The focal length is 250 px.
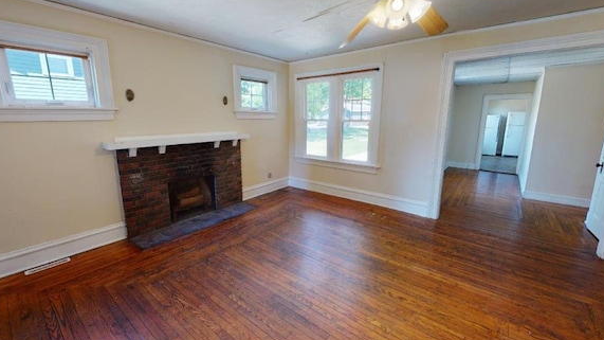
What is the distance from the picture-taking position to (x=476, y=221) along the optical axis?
142 inches

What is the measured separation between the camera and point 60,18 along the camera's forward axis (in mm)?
2289

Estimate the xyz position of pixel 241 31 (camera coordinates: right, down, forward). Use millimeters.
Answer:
(-742, -1702, 3013)

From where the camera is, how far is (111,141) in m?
2.71

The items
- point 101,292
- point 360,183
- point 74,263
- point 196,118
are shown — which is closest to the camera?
point 101,292

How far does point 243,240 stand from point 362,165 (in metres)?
2.30

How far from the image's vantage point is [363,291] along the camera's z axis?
85.7 inches

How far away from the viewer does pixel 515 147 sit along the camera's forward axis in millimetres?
9472

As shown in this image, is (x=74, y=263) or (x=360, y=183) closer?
(x=74, y=263)

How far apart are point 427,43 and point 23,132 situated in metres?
4.58

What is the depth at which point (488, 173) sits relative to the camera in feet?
22.3

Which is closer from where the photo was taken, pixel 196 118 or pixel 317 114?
pixel 196 118

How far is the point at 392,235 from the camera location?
3.18m

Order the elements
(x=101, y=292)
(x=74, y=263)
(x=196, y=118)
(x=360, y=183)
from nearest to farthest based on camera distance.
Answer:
(x=101, y=292) → (x=74, y=263) → (x=196, y=118) → (x=360, y=183)

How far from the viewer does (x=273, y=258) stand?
264 cm

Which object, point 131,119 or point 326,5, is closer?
point 326,5

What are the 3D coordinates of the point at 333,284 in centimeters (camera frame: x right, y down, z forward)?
(28, 101, 227)

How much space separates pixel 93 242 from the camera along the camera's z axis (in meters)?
2.75

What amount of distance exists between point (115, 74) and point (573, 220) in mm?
6226

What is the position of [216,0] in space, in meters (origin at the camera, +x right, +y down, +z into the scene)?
(-0.77, -1.53, 2.20)

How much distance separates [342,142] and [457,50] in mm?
2064

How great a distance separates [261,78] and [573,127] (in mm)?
5258

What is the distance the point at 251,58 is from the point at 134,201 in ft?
8.96
